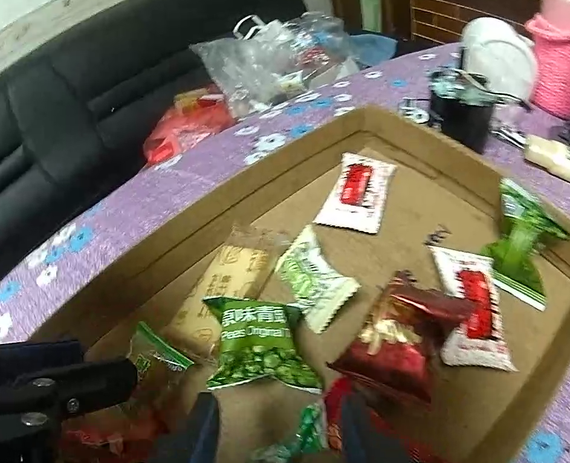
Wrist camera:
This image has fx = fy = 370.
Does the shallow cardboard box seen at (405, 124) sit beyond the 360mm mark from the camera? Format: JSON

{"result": false}

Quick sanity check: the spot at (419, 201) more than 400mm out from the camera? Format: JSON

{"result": false}

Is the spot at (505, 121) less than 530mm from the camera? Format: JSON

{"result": true}

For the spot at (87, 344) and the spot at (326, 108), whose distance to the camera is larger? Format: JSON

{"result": "spot at (326, 108)"}

